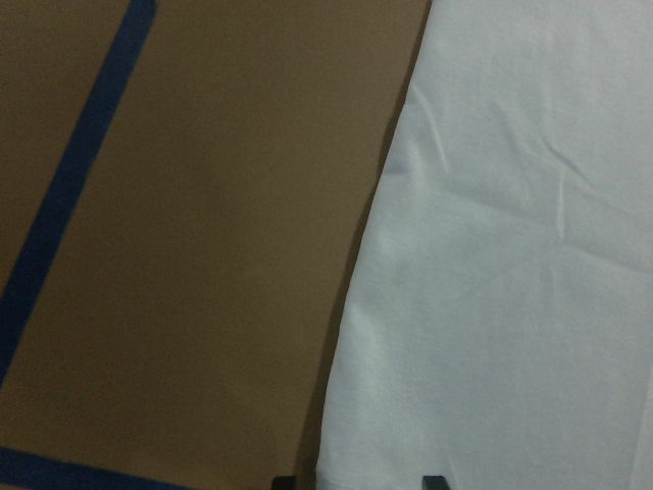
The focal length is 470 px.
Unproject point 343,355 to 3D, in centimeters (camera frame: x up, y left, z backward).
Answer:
(-4.0, -0.6, -17.6)

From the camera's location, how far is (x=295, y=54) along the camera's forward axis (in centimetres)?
19.1

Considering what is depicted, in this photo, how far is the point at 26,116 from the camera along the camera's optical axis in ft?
0.53

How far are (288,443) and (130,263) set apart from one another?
0.274ft

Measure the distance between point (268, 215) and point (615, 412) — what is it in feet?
0.56

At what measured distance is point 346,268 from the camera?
0.599 ft

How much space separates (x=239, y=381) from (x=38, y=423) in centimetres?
6.4

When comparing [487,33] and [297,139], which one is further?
[487,33]

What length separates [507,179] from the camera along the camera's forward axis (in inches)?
8.11

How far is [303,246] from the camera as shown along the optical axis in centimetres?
18.0

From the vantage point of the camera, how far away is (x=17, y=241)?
0.513 ft

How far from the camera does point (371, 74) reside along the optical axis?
7.79 inches

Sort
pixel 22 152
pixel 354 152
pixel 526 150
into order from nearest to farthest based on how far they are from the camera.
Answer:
pixel 22 152
pixel 354 152
pixel 526 150

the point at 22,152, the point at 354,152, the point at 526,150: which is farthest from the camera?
the point at 526,150

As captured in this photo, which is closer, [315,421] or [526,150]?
[315,421]

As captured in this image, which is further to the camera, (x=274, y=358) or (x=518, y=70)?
(x=518, y=70)

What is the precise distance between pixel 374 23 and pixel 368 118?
0.04m

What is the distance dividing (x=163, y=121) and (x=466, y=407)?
0.520 feet

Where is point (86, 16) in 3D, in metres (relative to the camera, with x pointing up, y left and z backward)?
(0.084, 0.088, -0.173)

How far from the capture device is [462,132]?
0.667 feet

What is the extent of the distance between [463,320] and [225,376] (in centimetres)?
9.5

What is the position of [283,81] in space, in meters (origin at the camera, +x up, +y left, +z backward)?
(0.066, 0.017, -0.188)

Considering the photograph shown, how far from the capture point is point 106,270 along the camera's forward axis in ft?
0.53
